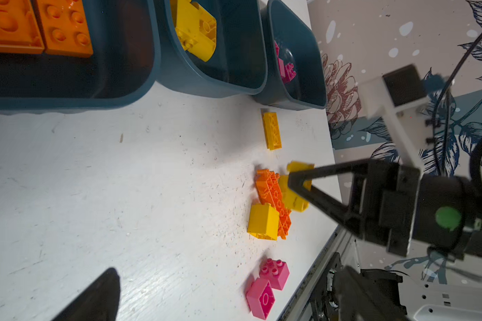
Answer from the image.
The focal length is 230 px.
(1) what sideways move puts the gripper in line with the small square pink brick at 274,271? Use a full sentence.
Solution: The side-to-side move that centers the gripper on the small square pink brick at 274,271 is 70 millimetres right.
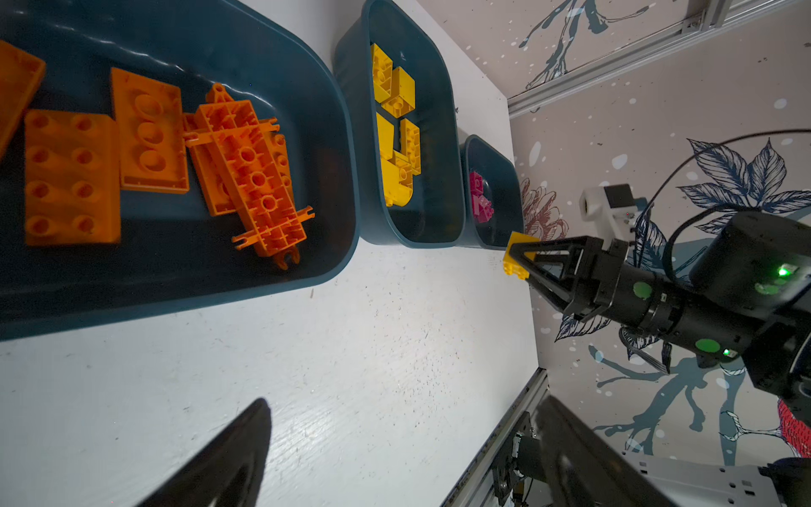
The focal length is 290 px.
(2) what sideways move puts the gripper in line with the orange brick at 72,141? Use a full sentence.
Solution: The side-to-side move that centers the gripper on the orange brick at 72,141 is 165 millimetres left.
